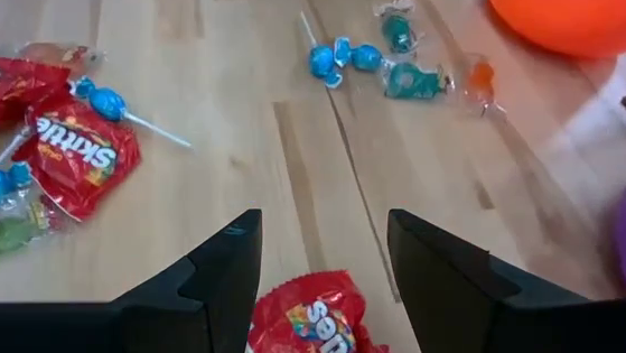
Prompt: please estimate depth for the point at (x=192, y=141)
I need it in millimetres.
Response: 247 mm

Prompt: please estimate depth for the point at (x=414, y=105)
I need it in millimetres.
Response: 284 mm

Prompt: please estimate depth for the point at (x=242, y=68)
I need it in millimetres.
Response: 285 mm

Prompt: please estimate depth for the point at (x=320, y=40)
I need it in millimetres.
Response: 310 mm

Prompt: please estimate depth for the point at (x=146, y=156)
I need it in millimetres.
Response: 237 mm

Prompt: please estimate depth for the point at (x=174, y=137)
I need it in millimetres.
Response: 247 mm

